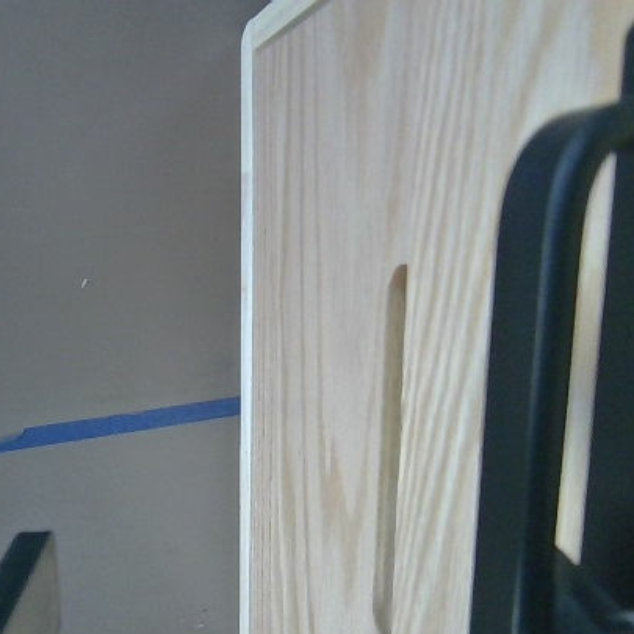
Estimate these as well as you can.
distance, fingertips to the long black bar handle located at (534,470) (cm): 6.0
